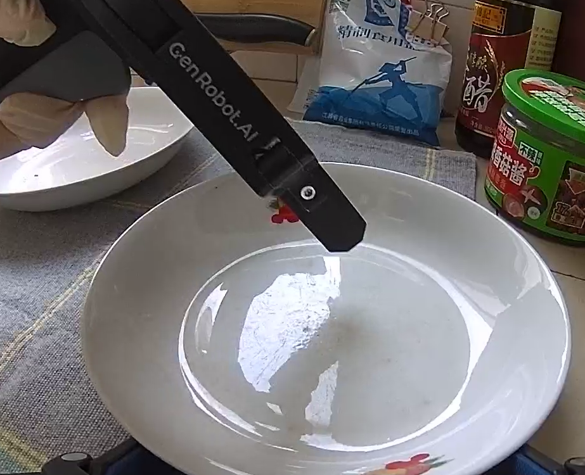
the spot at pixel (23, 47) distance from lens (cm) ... 13.9
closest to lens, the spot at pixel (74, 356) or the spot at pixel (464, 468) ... spot at pixel (464, 468)
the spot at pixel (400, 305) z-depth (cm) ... 17.8
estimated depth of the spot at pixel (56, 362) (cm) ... 17.7
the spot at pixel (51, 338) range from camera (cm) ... 18.8
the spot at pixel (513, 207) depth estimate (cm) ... 26.5
